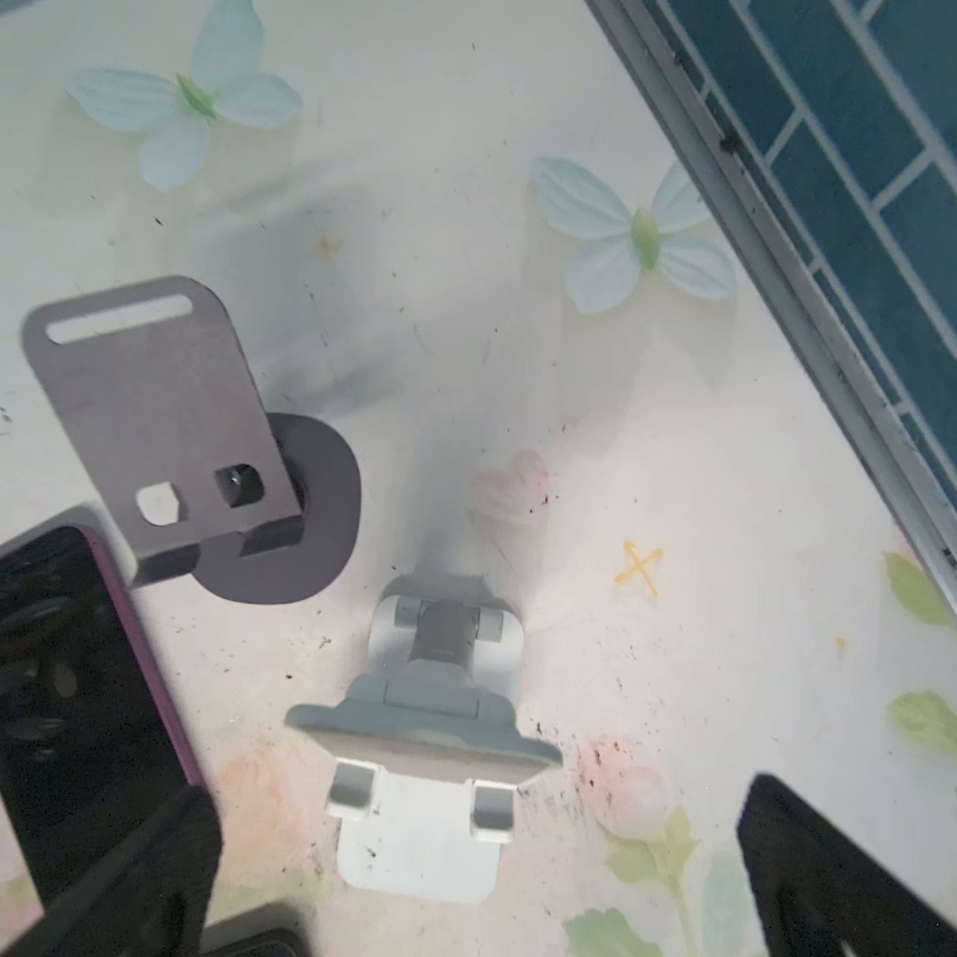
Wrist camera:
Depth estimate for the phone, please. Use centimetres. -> 22.4
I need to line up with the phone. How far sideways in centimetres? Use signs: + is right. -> -16.0
